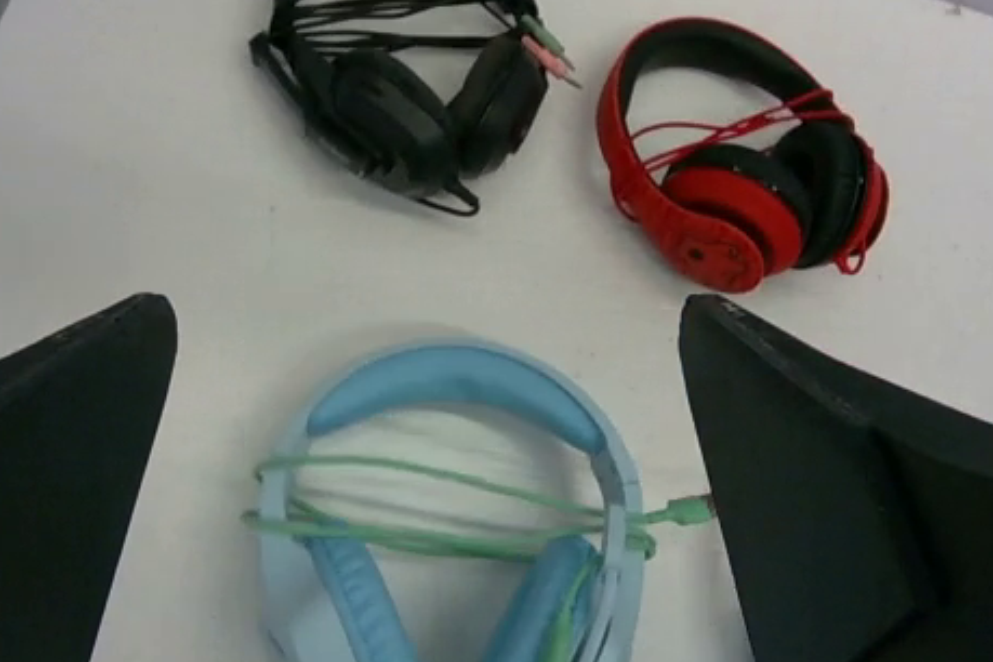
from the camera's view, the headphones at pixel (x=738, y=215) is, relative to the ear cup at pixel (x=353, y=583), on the right.
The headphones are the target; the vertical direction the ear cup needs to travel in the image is up.
